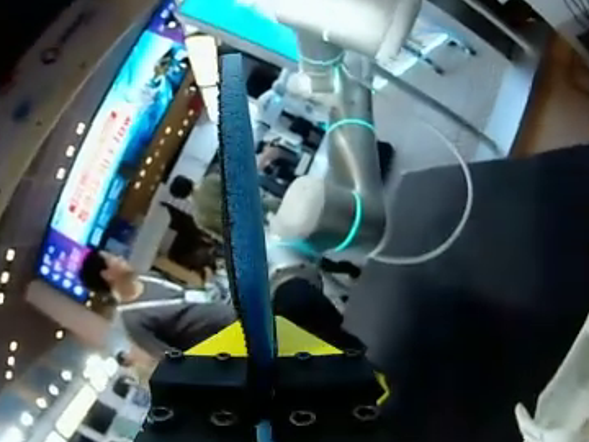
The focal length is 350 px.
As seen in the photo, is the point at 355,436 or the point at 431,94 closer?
the point at 355,436

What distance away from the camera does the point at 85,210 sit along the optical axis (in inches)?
236.35

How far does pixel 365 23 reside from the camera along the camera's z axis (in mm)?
331

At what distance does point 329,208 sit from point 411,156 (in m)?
2.579

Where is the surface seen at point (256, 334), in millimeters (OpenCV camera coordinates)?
(-10, 31, 90)

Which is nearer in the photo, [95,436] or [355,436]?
[355,436]

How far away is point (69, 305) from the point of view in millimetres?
5940

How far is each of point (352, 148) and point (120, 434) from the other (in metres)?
6.706

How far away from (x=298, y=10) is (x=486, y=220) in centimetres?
54.4

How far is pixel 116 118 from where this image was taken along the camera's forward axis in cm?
585.9

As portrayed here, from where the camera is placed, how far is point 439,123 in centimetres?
256.1

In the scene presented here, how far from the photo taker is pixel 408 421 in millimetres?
573

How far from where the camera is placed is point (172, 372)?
7.9cm

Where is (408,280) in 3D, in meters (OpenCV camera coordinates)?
(0.286, 0.153, 0.831)

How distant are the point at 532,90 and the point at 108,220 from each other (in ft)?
22.604

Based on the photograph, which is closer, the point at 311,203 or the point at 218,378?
the point at 218,378

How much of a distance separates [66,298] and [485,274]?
7505mm

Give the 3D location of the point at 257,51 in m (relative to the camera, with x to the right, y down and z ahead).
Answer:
(-0.160, -0.766, 1.434)

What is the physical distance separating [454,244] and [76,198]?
276.63 inches

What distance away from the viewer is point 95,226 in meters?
6.098

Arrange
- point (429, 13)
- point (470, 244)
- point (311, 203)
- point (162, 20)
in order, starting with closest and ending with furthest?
point (311, 203) < point (470, 244) < point (429, 13) < point (162, 20)

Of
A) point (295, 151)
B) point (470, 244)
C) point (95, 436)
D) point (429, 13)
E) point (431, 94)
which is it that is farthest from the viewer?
point (95, 436)

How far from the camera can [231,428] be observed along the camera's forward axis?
0.070 metres
